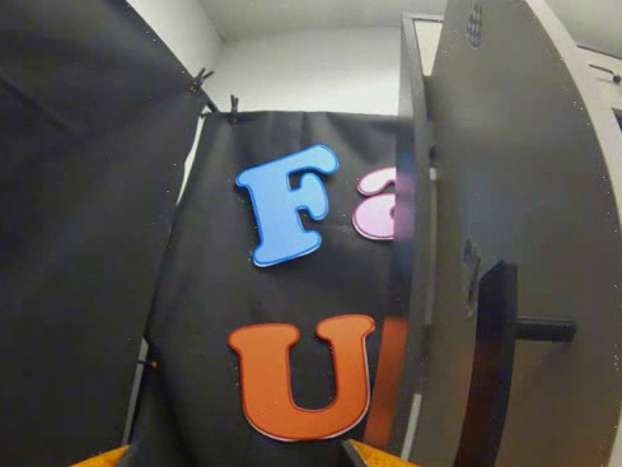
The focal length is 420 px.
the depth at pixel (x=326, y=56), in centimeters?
roughly 177.6 cm
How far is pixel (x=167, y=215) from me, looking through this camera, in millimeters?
roughly 853 mm
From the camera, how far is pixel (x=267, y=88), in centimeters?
roughly 172.2 cm
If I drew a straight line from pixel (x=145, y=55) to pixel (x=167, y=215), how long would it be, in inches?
roughly 16.9 in
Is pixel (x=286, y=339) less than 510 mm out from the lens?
no
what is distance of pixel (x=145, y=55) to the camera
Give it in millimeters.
roughly 790 mm
